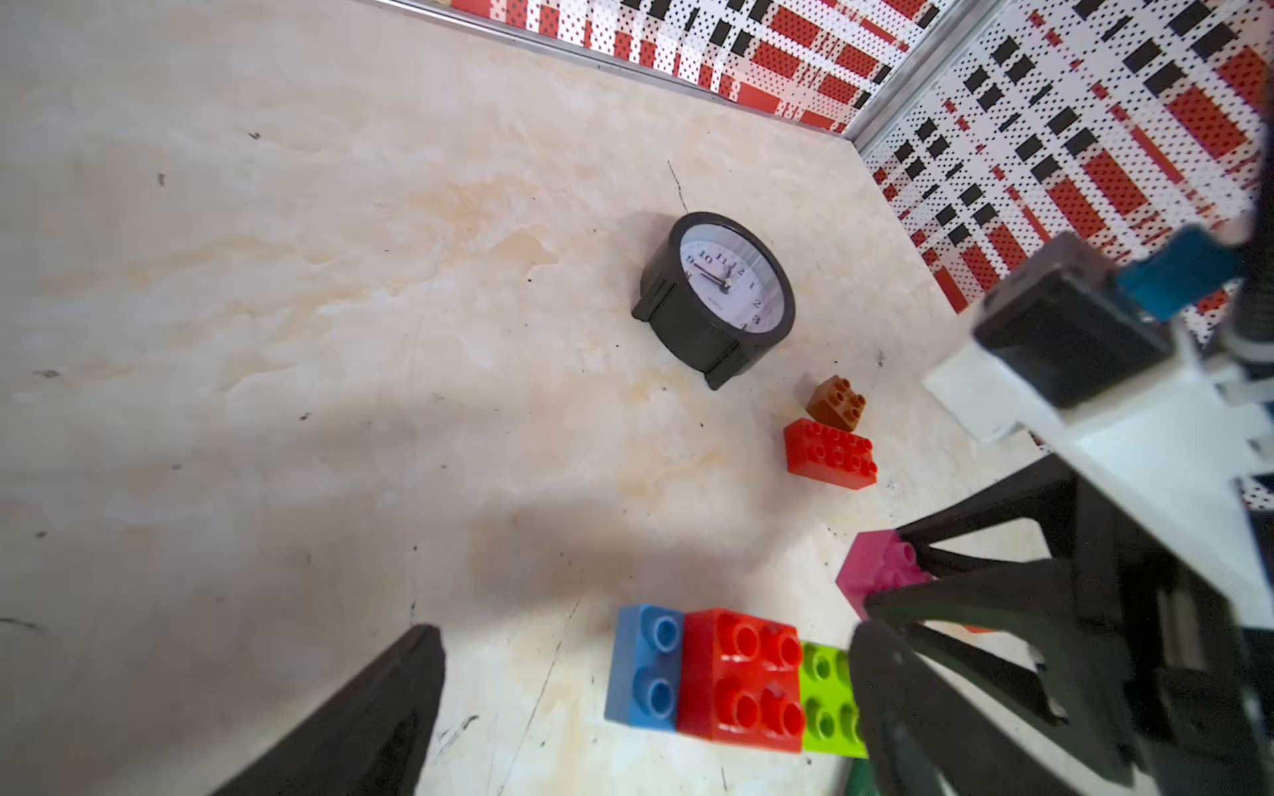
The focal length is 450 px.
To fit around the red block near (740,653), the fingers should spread 3.8cm.
